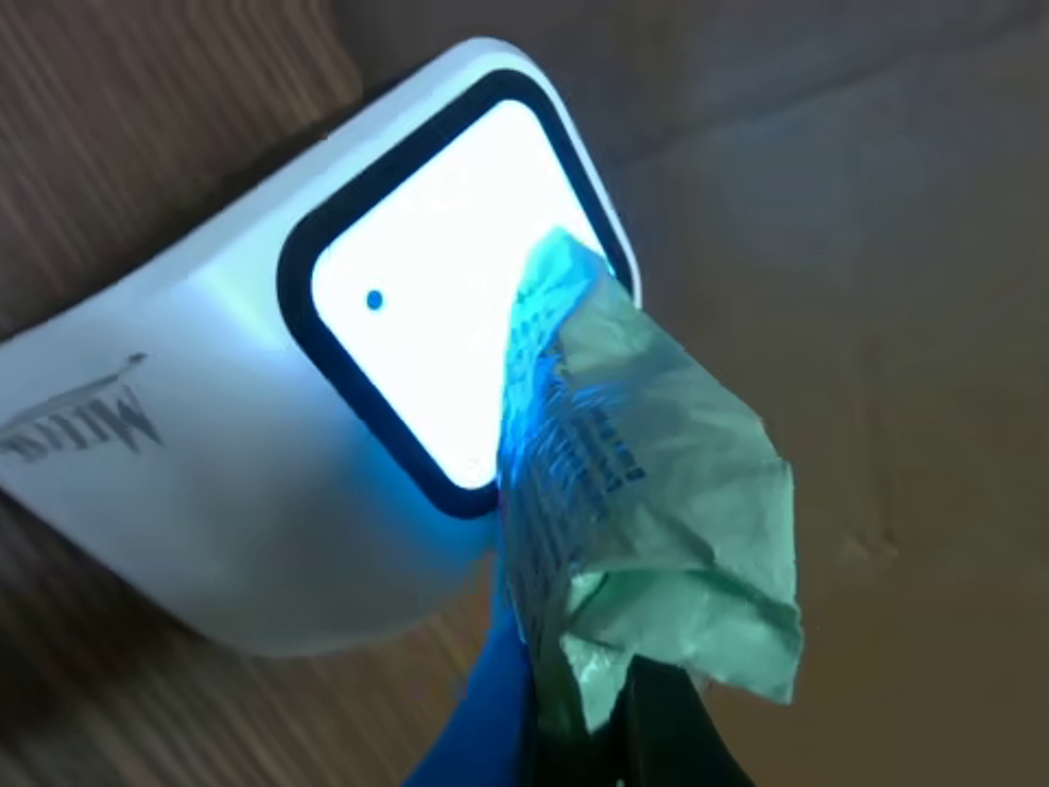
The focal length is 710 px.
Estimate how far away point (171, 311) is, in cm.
10.8
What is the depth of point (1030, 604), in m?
0.22
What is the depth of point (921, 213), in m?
0.19
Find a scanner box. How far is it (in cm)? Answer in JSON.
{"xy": [237, 492], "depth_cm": 12.4}
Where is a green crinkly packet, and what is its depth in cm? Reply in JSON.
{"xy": [661, 514], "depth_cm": 7.8}
